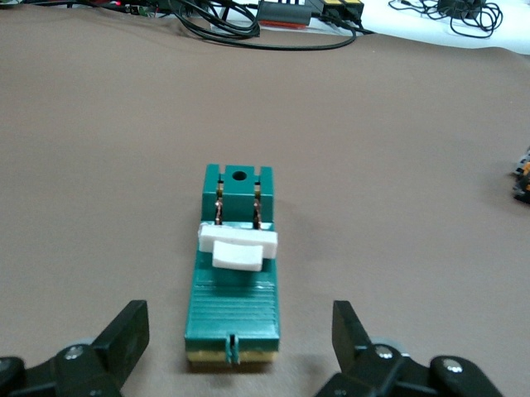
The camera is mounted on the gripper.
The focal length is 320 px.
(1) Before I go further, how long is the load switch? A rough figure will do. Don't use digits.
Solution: Eleven centimetres
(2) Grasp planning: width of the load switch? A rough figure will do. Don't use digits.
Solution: Four centimetres
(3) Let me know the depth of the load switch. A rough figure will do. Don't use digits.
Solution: Sixteen centimetres
